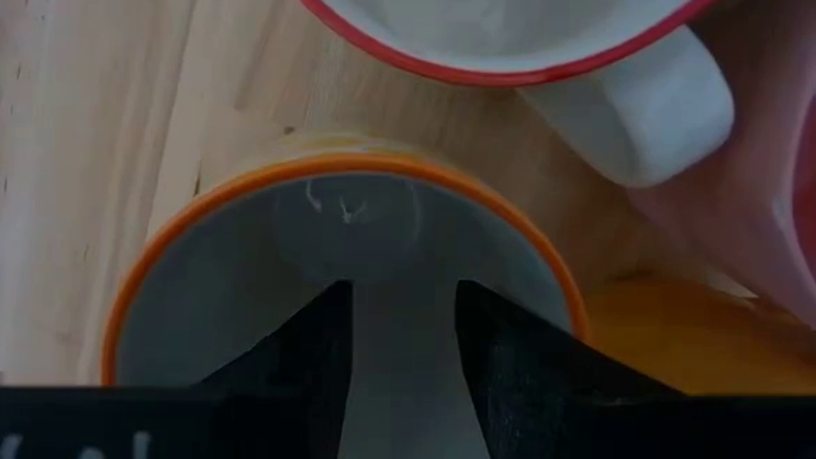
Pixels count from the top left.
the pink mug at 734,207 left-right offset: 6.1 centimetres to the right
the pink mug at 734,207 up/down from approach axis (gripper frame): 2.9 centimetres up
